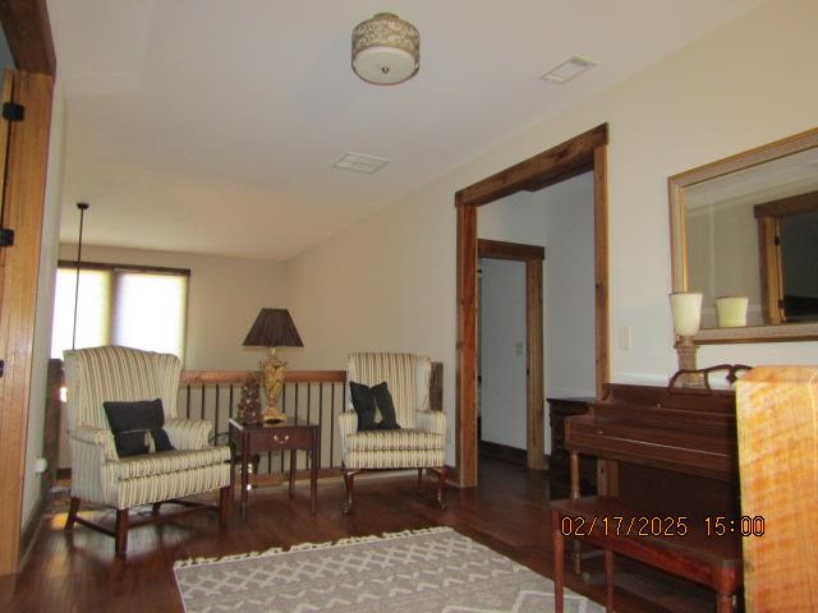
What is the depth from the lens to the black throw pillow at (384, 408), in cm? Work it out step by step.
Edges: (377, 383), (389, 430)
Physical span parallel to the image plane ≈ 34.1 cm
Apparent span = √((389 - 377)² + (430 - 383)²) = 49 px
Focal length ≈ 570 px
Distance from the camera = focal length × physical span / apparent span = 570 × 34.1 / 49 = 396.7 cm
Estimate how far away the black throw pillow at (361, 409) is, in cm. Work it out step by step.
Edges: (358, 382), (369, 431)
Physical span parallel to the image plane ≈ 34.4 cm
Apparent span = √((369 - 358)² + (431 - 382)²) = 50 px
Distance from the camera = focal length × physical span / apparent span = 570 × 34.4 / 50 = 392.2 cm
